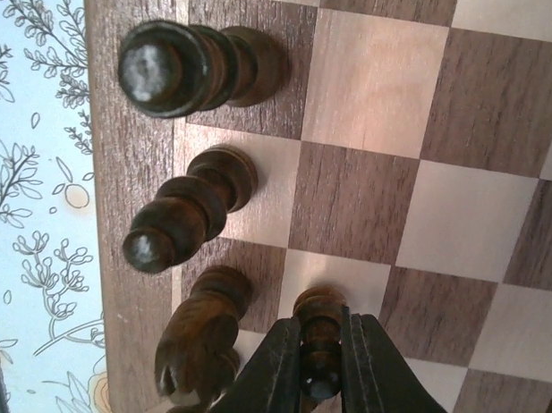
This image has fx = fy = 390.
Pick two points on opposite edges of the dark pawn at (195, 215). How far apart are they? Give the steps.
Actual span: about 1.5 cm
Edge pixels: (163, 184), (216, 236)
Span in the image = sqrt((216 - 163)^2 + (236 - 184)^2) = 74 px
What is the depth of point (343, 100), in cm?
9.3
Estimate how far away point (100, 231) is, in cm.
11.1
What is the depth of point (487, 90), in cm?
8.9
